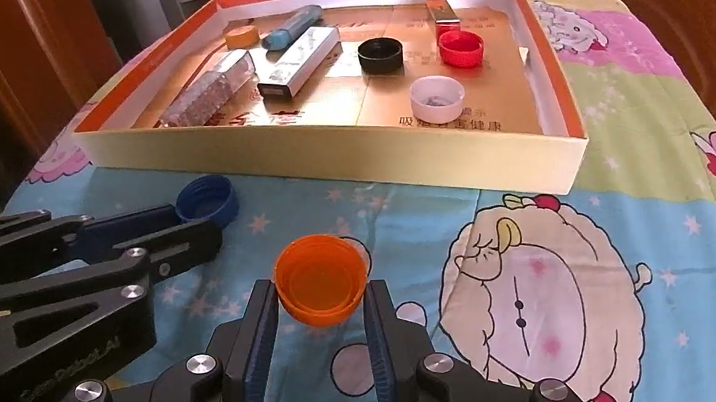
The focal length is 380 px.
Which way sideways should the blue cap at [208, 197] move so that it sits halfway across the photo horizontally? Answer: right
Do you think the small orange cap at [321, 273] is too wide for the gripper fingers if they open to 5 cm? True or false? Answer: False
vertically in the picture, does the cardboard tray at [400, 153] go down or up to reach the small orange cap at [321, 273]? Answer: down
